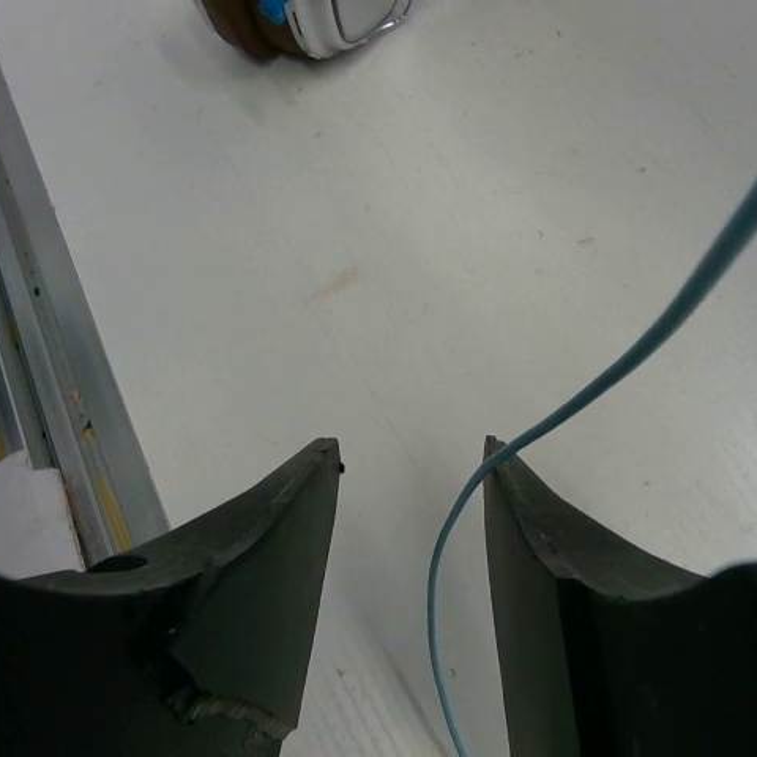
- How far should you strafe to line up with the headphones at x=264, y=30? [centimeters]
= left 7.9
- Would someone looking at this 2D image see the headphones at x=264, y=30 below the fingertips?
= no
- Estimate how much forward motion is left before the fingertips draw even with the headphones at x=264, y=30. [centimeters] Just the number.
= 24.5
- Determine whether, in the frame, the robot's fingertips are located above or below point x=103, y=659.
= above
